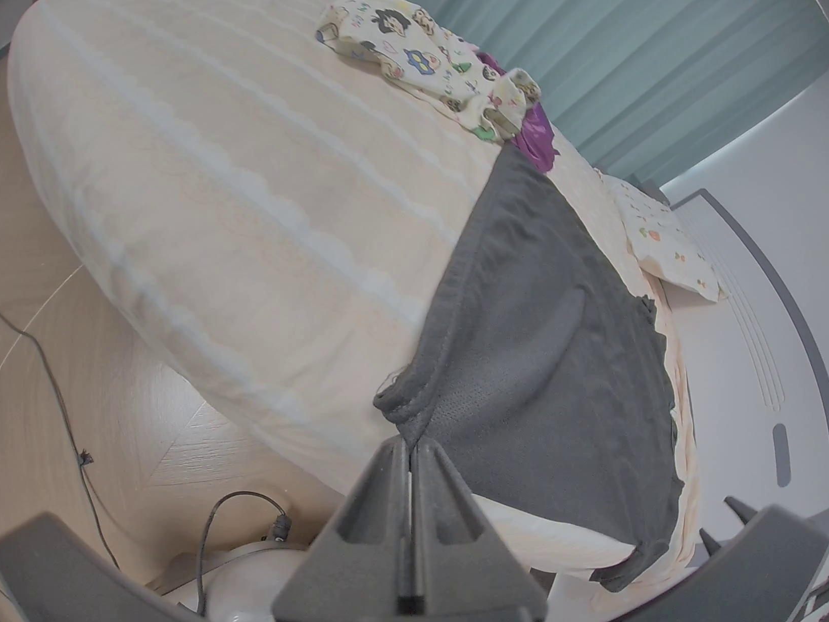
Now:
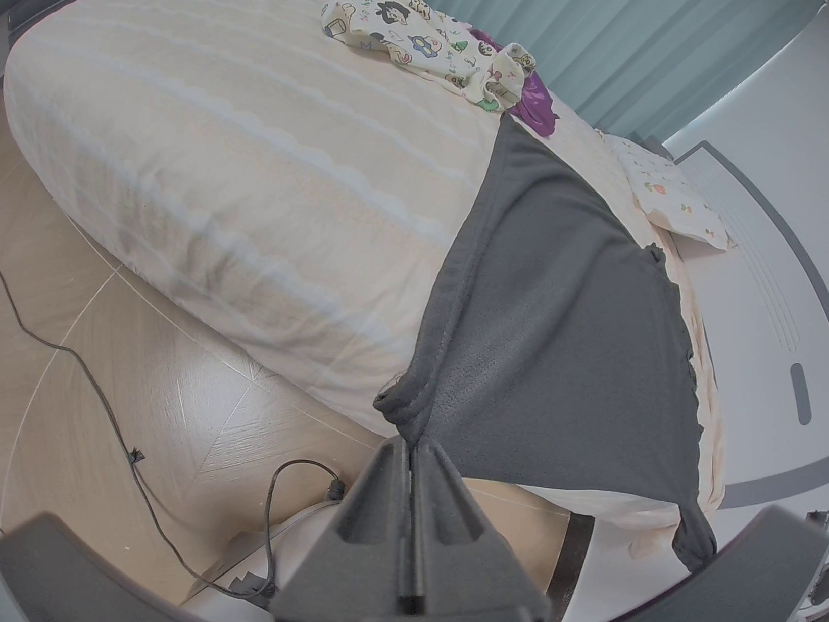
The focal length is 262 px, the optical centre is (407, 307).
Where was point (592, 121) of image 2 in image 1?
[592, 160]
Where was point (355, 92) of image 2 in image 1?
[328, 106]
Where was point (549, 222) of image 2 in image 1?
[534, 274]
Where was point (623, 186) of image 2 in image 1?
[617, 230]
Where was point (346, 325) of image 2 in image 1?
[258, 401]
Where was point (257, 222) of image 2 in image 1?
[167, 265]
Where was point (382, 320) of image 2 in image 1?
[299, 401]
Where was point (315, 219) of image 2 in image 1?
[230, 268]
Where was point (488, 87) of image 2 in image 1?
[486, 114]
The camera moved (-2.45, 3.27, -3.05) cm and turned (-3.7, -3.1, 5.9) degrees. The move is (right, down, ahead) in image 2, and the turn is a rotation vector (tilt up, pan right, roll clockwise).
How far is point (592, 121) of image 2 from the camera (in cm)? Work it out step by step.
Match in image 1: (592, 160)
Lens distortion: too large to triangulate
Depth by eye ≈ 117.2 cm
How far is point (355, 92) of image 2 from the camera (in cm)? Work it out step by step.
Match in image 1: (328, 106)
Lens distortion: too large to triangulate
Depth by eye ≈ 20.4 cm
